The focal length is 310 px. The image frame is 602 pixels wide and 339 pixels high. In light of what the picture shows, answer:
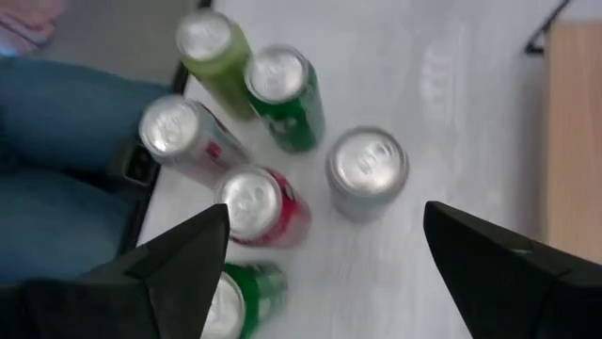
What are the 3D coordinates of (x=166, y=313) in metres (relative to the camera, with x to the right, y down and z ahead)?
(-0.029, 0.032, 0.067)

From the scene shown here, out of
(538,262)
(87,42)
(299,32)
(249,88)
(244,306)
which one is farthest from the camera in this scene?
(87,42)

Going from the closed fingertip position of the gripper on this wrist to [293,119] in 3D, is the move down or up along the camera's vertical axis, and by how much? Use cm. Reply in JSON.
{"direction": "up", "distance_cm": 6.4}

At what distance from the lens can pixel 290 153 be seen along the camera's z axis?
1.220 ft

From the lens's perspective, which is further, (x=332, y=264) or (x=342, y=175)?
(x=332, y=264)

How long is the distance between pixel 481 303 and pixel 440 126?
1.014 feet

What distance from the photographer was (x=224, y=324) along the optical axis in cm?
20.6

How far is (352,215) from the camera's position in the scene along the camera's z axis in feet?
1.07

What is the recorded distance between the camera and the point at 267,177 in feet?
0.77

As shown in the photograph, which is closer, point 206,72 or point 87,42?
point 206,72

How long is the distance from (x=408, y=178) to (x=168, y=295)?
12.31 inches

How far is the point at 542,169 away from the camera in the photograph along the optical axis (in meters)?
0.29

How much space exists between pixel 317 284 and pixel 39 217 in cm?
41.4

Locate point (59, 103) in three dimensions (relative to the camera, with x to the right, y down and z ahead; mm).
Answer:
(-360, -99, 451)

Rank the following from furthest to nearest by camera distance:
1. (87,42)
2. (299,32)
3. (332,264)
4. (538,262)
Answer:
(87,42), (299,32), (332,264), (538,262)

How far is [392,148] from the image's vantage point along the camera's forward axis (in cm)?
22.8

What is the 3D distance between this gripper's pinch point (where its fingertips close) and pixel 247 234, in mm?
130

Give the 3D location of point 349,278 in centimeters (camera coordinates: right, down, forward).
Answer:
(5.2, 11.5, 32.1)

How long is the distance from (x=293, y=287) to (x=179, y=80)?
0.32 metres

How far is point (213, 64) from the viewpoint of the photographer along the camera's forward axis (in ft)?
0.93

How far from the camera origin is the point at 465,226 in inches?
3.28

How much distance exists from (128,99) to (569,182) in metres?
0.54

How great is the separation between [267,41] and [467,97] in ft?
0.89

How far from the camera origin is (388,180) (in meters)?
0.22

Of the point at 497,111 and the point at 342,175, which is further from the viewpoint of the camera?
the point at 497,111

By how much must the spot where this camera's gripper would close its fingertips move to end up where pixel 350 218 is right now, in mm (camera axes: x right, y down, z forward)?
(45, 36, 229)

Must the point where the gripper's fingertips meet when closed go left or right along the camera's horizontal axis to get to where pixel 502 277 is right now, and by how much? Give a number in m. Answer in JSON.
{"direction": "right", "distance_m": 0.037}
